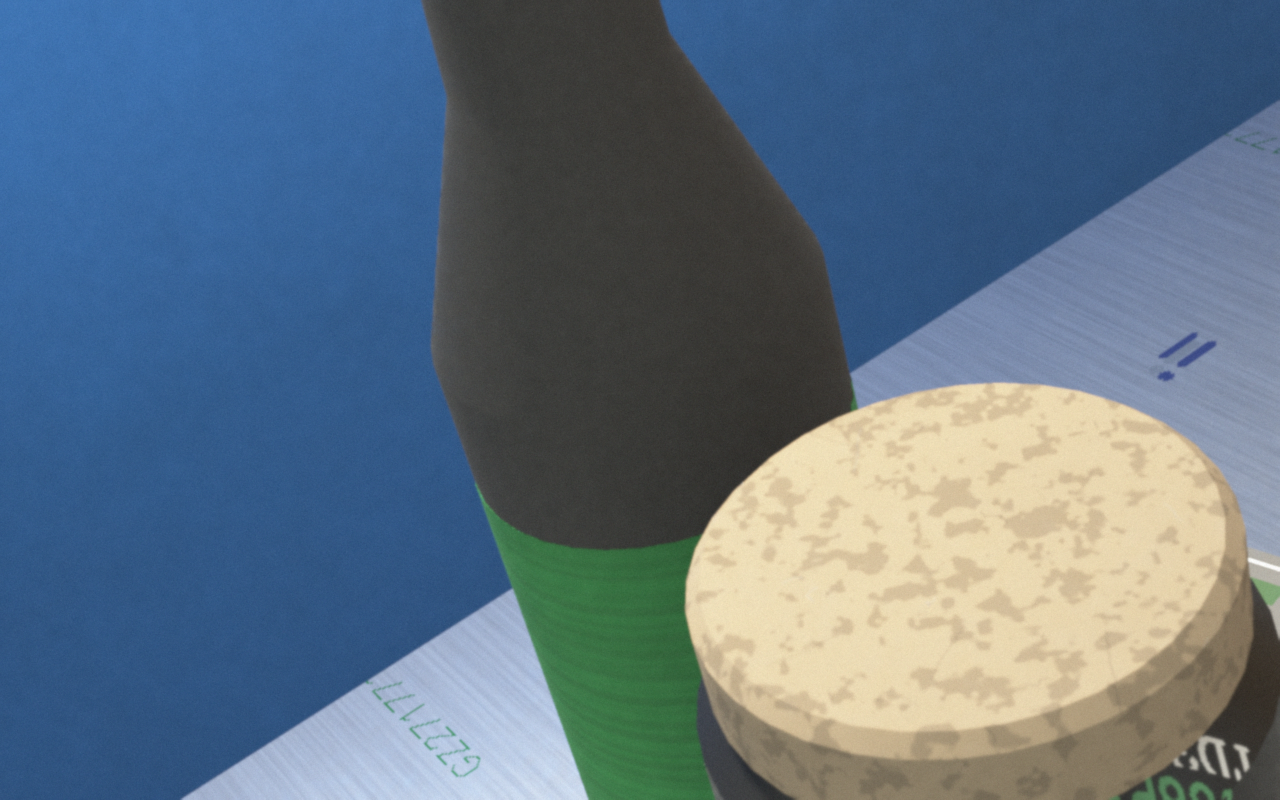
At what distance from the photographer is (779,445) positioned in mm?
299

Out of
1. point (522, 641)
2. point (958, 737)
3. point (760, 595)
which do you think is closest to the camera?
point (958, 737)

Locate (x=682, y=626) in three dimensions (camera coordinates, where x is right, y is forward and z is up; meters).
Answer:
(0.006, 0.309, -0.033)

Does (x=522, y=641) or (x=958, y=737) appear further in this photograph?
(x=522, y=641)

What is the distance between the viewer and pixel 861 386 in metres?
0.517

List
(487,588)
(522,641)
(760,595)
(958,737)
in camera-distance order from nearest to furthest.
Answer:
(958,737), (760,595), (522,641), (487,588)

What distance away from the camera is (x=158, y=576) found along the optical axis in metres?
0.598

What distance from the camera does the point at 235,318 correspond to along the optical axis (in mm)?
581

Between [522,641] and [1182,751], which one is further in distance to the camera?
[522,641]

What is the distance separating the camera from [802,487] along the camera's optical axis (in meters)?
0.249

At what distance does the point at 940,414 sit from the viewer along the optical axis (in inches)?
9.99

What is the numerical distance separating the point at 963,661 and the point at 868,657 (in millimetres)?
10

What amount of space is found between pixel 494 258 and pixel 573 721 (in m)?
0.088

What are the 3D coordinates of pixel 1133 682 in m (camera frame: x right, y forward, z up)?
(0.050, 0.212, -0.028)

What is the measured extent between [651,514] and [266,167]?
0.988 feet

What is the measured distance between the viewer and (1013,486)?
0.787ft

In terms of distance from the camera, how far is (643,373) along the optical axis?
286mm

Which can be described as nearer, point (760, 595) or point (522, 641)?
point (760, 595)

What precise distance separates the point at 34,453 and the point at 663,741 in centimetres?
29.1

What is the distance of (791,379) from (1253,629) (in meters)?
0.081

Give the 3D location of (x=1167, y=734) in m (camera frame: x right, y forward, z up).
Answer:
(0.054, 0.216, -0.034)

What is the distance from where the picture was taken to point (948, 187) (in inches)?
28.35

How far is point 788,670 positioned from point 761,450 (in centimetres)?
7.6
